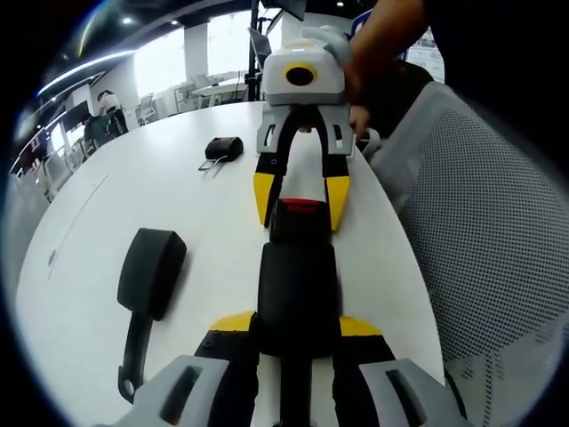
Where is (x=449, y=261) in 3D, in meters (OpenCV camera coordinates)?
(0.160, 0.035, 0.144)

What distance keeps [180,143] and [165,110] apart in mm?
4703

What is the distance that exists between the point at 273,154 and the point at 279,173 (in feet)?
0.06

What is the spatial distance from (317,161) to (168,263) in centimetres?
22.9

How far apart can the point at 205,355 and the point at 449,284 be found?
0.687 feet

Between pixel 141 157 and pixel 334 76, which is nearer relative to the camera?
pixel 334 76

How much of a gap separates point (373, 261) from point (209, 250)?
0.15m

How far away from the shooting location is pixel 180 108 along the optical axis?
315.8 cm

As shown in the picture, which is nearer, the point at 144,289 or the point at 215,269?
the point at 144,289

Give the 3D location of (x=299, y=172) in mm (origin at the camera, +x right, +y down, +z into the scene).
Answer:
(6, -73, 238)

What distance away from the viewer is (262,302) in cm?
10.2

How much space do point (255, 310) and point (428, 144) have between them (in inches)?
10.47

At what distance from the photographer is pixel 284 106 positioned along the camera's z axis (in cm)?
17.0

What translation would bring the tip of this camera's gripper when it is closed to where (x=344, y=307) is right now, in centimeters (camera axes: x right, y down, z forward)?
(3.4, 0.0, 1.2)

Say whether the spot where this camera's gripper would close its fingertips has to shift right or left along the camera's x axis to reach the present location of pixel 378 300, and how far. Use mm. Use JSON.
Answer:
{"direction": "right", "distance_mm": 63}

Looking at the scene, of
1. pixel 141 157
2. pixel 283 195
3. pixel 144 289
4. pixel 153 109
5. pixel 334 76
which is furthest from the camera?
pixel 153 109

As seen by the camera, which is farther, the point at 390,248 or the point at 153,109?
the point at 153,109

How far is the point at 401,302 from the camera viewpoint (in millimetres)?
128

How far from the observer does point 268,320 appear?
0.309 ft

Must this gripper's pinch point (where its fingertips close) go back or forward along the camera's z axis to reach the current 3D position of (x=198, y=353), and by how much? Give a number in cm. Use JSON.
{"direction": "back", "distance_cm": 5.5}

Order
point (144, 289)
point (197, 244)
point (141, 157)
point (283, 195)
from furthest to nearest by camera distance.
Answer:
point (141, 157) > point (283, 195) > point (197, 244) > point (144, 289)

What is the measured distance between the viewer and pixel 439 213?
0.544 feet

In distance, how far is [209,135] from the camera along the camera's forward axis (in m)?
0.34

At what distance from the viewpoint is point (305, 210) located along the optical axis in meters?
0.15

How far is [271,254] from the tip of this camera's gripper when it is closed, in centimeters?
4.5

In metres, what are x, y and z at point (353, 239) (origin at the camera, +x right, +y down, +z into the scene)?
(0.055, 0.011, 0.169)

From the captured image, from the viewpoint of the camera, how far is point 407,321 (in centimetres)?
11.7
